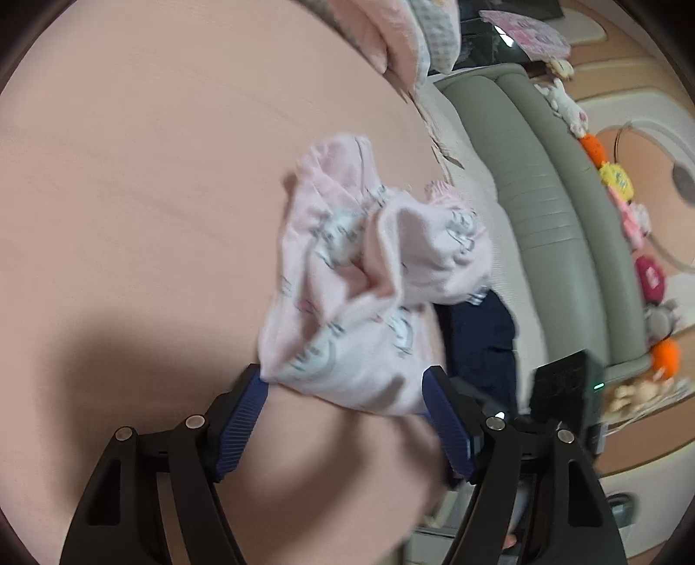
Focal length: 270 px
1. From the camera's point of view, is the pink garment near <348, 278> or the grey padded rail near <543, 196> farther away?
The grey padded rail
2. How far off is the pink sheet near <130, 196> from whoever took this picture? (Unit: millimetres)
About 93 mm
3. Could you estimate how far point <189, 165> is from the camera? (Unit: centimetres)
About 12.0 cm
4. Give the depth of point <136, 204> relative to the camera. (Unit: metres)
About 0.095 m
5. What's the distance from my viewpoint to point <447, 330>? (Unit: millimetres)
About 325 mm
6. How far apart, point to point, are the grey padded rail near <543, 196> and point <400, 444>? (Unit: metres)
About 1.041 m
